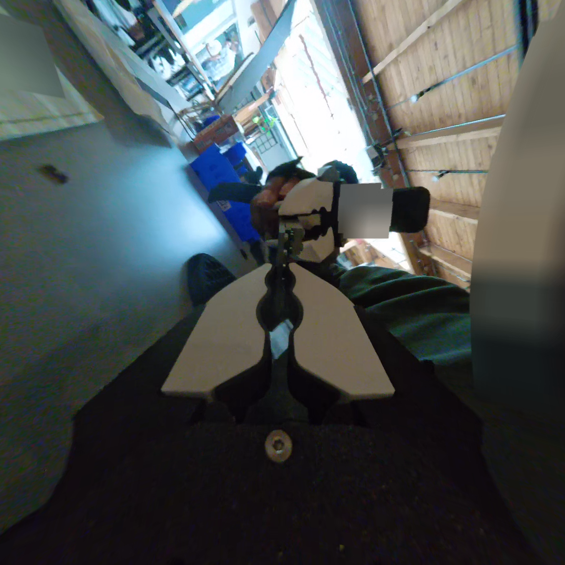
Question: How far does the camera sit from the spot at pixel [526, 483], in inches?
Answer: 6.0 inches.

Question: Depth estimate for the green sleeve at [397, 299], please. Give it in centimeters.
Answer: 35.8 centimeters.

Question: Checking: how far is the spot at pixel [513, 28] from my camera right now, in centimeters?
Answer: 215.2 centimeters.

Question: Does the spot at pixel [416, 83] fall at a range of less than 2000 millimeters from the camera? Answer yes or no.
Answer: No.

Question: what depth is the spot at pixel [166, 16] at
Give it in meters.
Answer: 2.242 meters.

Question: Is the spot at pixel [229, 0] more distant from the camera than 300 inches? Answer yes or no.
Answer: No.

